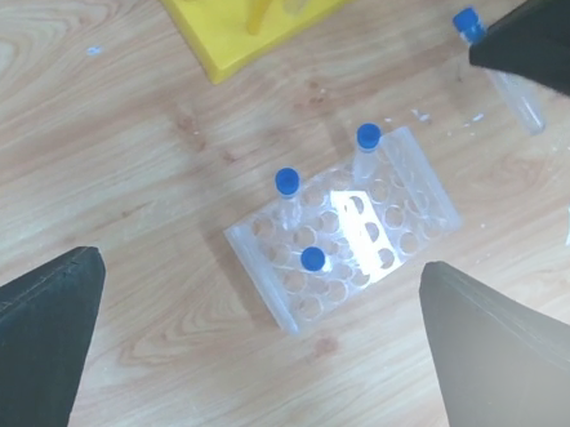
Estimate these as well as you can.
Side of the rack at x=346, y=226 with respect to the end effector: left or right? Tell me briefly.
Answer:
Confirmed: right.
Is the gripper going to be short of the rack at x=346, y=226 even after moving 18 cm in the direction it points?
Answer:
Nope.
